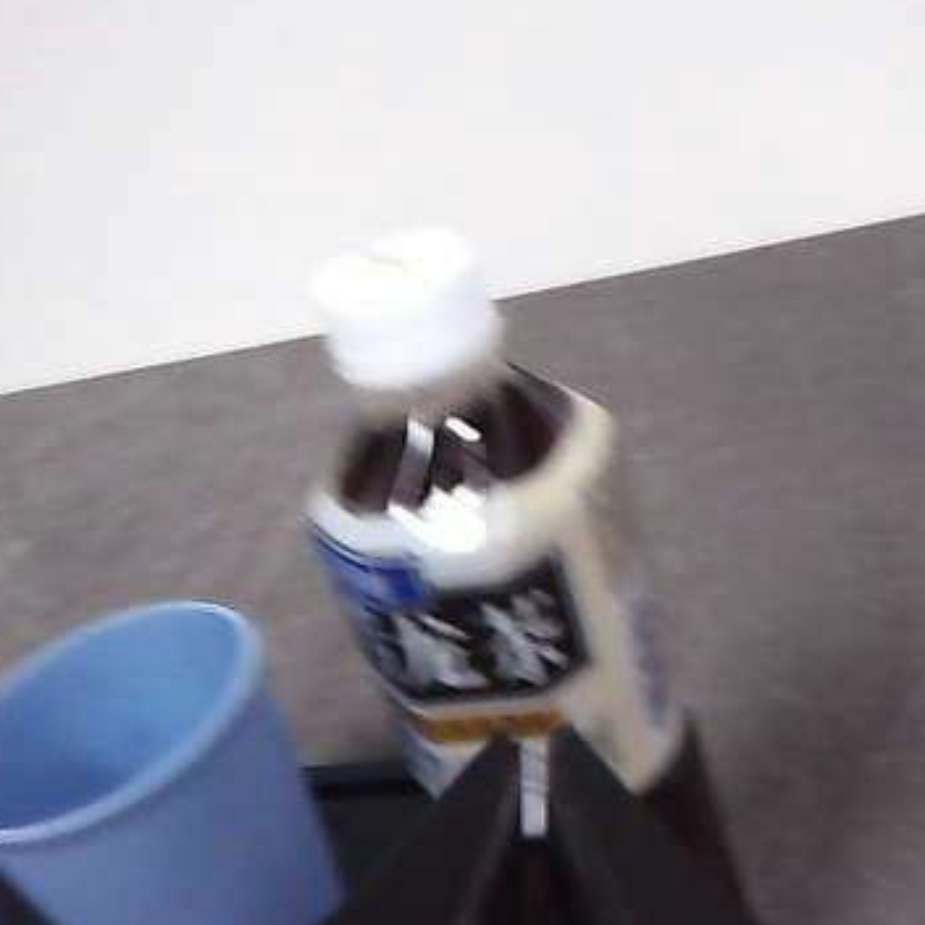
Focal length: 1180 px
Q1. How wide must the gripper open to fit around the white cap?
A1. 2.9 centimetres

Q2. At what distance from the camera does the bottle appear?
A2. 21.4 centimetres

